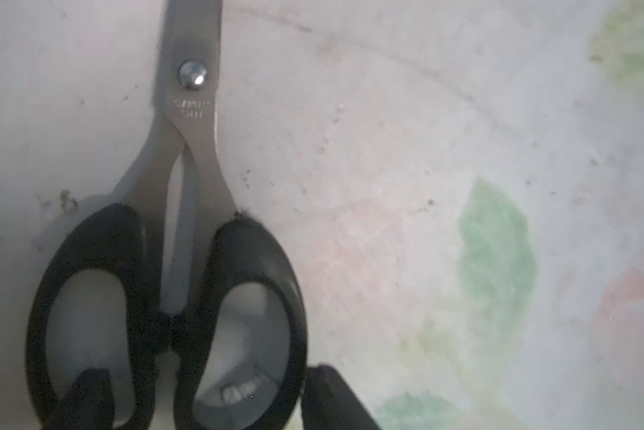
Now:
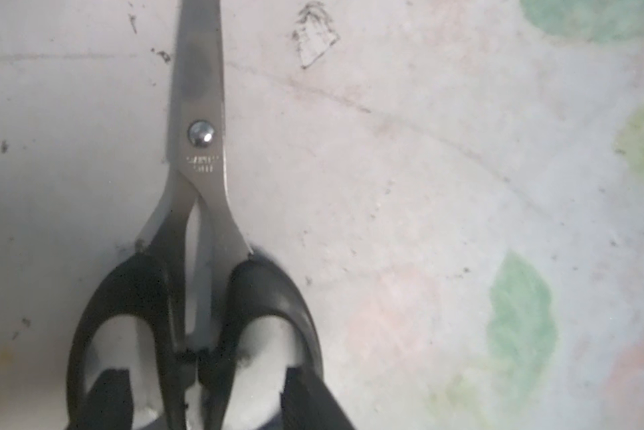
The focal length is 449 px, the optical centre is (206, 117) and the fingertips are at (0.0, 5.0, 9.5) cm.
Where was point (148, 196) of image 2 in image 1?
[76, 142]
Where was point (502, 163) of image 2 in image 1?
[463, 79]
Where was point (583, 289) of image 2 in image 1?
[563, 215]
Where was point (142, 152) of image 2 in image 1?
[57, 92]
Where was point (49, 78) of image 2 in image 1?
out of view
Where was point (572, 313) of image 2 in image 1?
[551, 243]
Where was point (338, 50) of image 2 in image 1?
out of view
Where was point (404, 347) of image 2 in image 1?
[367, 292]
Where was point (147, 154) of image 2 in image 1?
[64, 94]
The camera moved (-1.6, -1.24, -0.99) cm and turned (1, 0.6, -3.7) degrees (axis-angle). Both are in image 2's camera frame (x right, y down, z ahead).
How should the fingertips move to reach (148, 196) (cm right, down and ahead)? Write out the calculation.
In image 1: (76, 142)
Lens distortion: small
With the camera's turn undone = (76, 142) rotated by (-1, -0.6, 3.7) degrees = (69, 141)
Shift in x = 69 − 148 = -79 px
Pixels from centre = 69 − 206 = -137 px
Depth = (focal length × move right − pixels from centre × move ahead) / shift = (449 × (-1.6) − (-137) × (-0.99)) / (-79) = (-718.4 − 135.63) / (-79) = -854.03 / (-79) = 10.8 cm
Right of the camera = (x − centre x) × depth / focal length = (148 − 206) × 10.8 / 449 = -1.4 cm
Down from the camera = (y − centre y) × depth / focal length = (196 − 117) × 10.8 / 449 = 1.9 cm
From the fingertips = (right, down, depth) − fingertips = (-1.4, 1.9, 10.8) − (0.0, 5.0, 9.5) = (-1.4, -3.1, 1.3) cm
Would closing now pinch that exact spot? no
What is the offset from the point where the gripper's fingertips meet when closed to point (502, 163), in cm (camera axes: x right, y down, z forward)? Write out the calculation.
In image 1: (463, 79)
Lens distortion: small, but non-square pixels can throw off triangulation
Estimated depth ≈ 10.6 cm
Right of the camera = (x − centre x) × depth / focal length = (502 − 206) × 10.6 / 449 = 7.0 cm
Down from the camera = (y − centre y) × depth / focal length = (163 − 117) × 10.6 / 449 = 1.1 cm
From the fingertips = (right, down, depth) − fingertips = (7.0, 1.1, 10.6) − (0.0, 5.0, 9.5) = (7.0, -3.9, 1.1) cm
Would closing now pinch that exact spot? no
